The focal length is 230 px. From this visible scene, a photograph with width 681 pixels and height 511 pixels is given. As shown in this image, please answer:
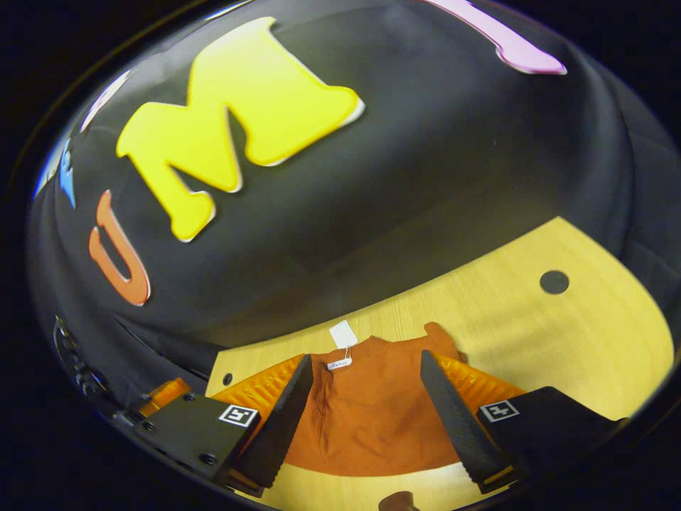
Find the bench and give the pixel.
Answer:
(577,333)

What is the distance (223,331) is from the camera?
22.51 inches

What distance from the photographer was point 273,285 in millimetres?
451

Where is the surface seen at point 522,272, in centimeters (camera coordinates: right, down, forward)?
(32.5, 3.2, 31.6)

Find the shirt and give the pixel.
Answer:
(374, 411)

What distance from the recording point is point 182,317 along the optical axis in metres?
0.53

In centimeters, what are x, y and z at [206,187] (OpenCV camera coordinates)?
(-22.3, -12.6, 31.3)

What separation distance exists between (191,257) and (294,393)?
423mm

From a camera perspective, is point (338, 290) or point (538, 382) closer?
point (538, 382)

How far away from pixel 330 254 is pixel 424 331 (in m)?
0.23

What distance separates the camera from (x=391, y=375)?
31.4 cm

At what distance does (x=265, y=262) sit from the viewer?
405 millimetres

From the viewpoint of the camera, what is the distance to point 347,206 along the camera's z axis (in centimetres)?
34.3

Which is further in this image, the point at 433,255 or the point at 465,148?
the point at 433,255

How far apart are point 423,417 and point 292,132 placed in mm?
478

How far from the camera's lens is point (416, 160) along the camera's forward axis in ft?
0.97

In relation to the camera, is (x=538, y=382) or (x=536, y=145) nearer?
(x=538, y=382)

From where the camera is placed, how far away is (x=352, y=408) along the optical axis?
30.1cm

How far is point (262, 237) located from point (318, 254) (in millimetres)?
103
